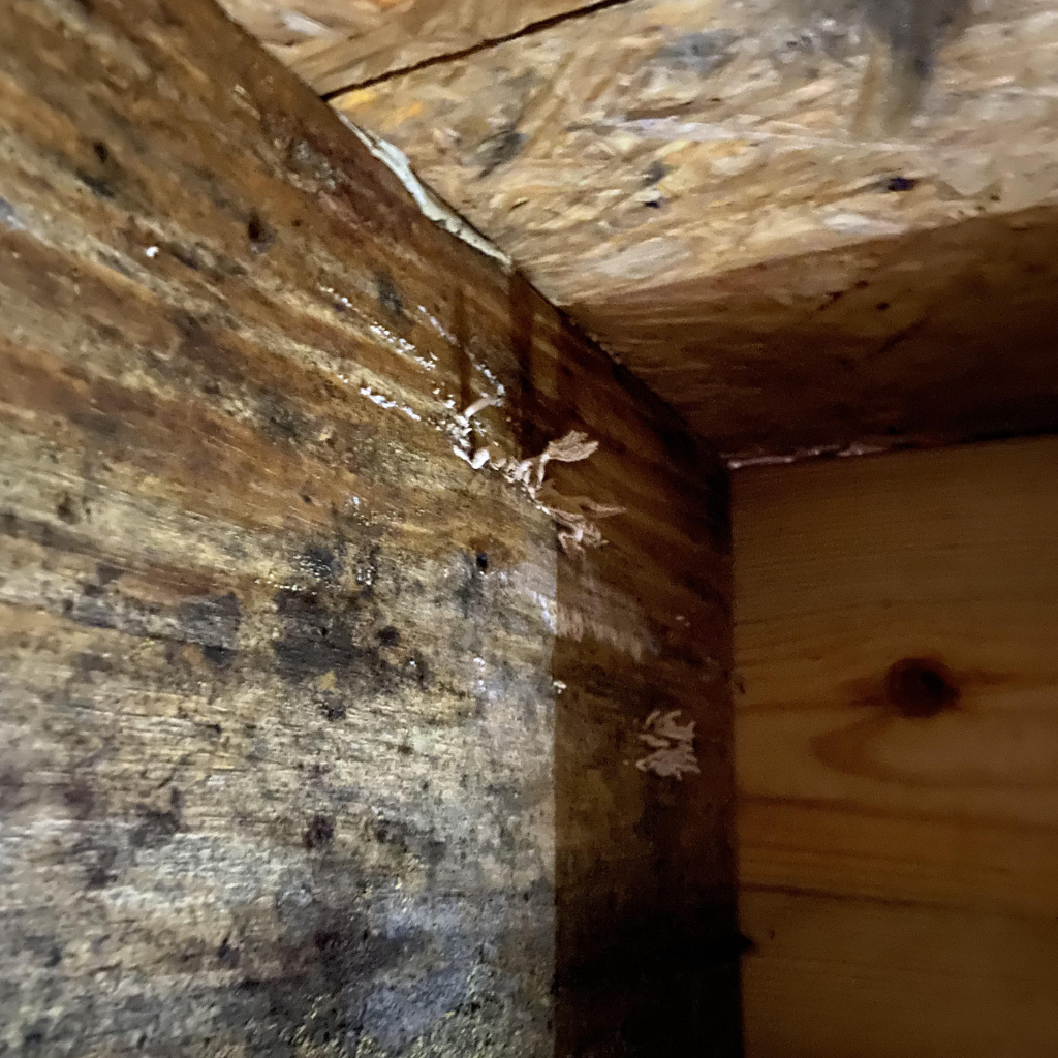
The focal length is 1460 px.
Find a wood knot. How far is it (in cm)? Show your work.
Pixel: (921, 687)
Edge pixels: (885, 679), (959, 695)
Size in the image = √((959 − 885)² + (695 − 679)²) = 76 px
Actual size ≈ 2.3 cm
Depth = focal length × actual size / size in the image = 1460 × 2.3 / 76 = 44.2 cm
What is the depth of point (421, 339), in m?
0.330
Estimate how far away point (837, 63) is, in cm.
29.3
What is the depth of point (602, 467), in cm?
40.7
